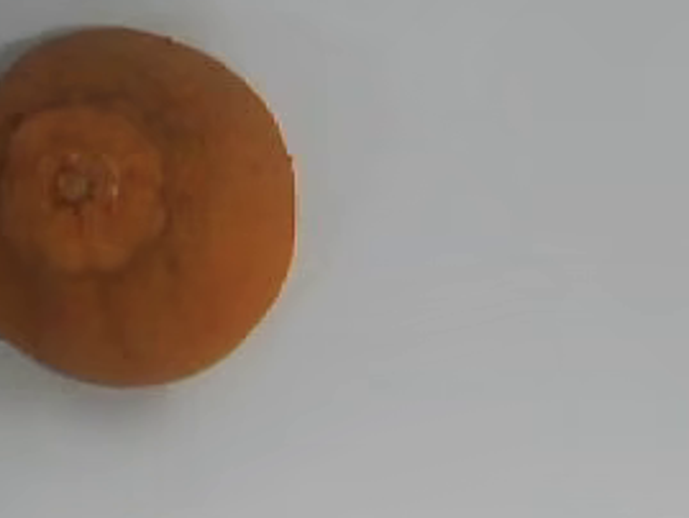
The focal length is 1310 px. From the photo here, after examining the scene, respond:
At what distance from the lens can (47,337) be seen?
316 millimetres

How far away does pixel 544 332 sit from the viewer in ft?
1.133

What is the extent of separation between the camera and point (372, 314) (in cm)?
34.4

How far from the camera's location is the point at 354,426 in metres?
0.342

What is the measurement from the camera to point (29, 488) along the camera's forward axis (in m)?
0.338

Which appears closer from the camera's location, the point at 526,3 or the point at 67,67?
the point at 67,67

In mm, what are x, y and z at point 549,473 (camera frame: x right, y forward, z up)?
(52, 343, -55)

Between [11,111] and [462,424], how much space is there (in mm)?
139

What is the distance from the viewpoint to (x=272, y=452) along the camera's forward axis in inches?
13.43

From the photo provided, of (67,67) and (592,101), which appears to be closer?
(67,67)

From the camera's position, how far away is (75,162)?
278 mm

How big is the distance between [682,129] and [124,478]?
17.0cm

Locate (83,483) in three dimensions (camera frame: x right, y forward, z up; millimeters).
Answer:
(-69, 339, -59)

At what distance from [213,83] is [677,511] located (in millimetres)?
160

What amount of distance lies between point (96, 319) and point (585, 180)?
13.2 centimetres

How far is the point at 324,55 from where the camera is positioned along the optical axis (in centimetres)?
34.8
